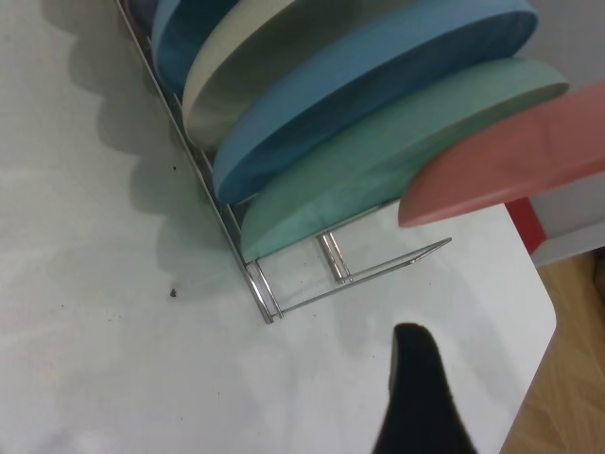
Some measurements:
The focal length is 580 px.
Question: I want to know how far the plate rack near (x=292, y=284) is from the camera. Answer in centimetres.
Answer: 36.0 cm

Question: how far away is the surface at (x=434, y=299) from the camera in this shot
Answer in centimetres.
Answer: 47.5 cm

Question: the depth at the surface at (x=554, y=428)? Answer in centimetres.
Answer: 204.0 cm

Question: Less than 90 cm from the camera: is that where the surface at (x=499, y=368) is?
Answer: yes

Question: Which sits in front relative to the camera, the surface at (x=97, y=436) or the surface at (x=476, y=270)?
Answer: the surface at (x=97, y=436)

Question: Where along the depth axis is the surface at (x=198, y=227), counting from the camera? Answer in centimetres.
Answer: 31.8 cm

Question: What is the depth value of the surface at (x=199, y=231)? Answer in centimetres.
Answer: 31.8 cm

Question: For the log: distance between the surface at (x=499, y=368) and the plate rack near (x=292, y=284)? Answer in centimetres.
Answer: 25.5 cm

